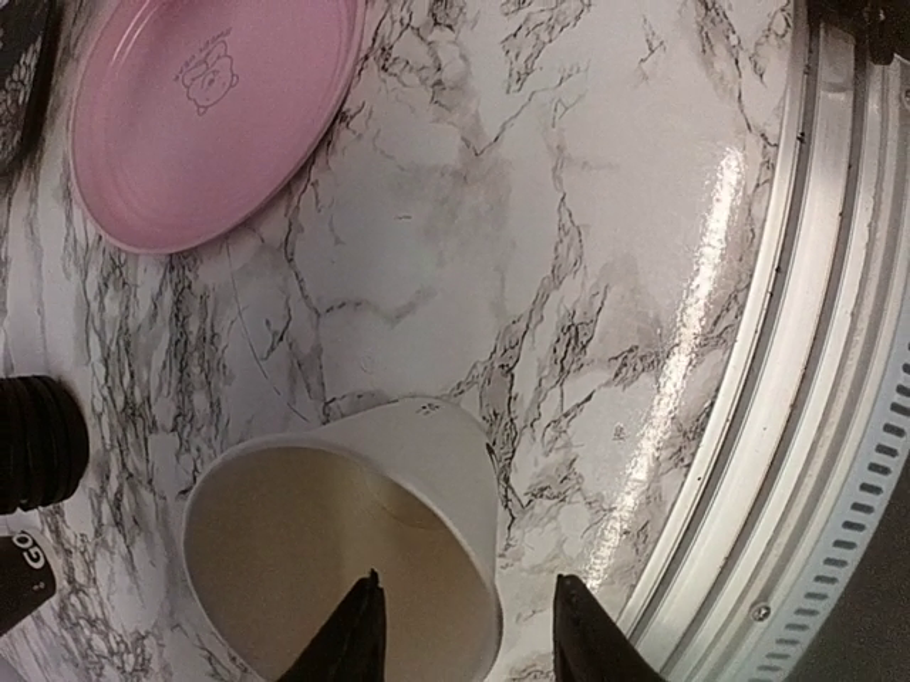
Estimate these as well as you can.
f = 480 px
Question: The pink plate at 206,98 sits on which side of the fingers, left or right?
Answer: Left

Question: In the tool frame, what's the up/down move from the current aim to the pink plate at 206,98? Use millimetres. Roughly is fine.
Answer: Up: 123 mm

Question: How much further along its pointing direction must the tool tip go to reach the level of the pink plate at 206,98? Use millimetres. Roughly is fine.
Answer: 180 mm

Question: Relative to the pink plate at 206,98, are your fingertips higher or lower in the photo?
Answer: Lower

